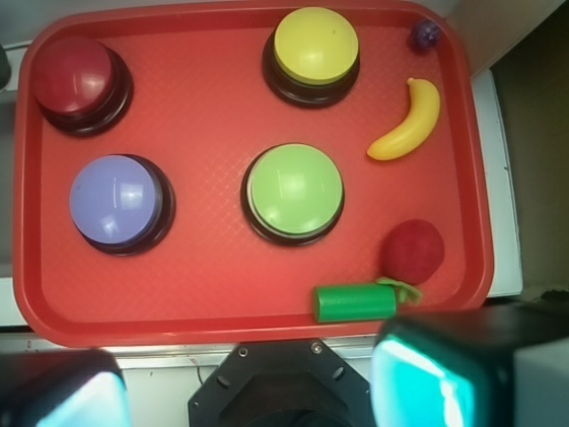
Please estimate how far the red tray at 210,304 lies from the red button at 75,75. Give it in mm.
223 millimetres

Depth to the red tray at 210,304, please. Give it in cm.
28.7 centimetres

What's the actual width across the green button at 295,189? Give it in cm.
7.4 centimetres

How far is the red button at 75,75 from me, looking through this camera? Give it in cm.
26.7 centimetres

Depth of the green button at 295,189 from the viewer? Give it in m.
0.256 metres

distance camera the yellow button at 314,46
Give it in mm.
270 millimetres

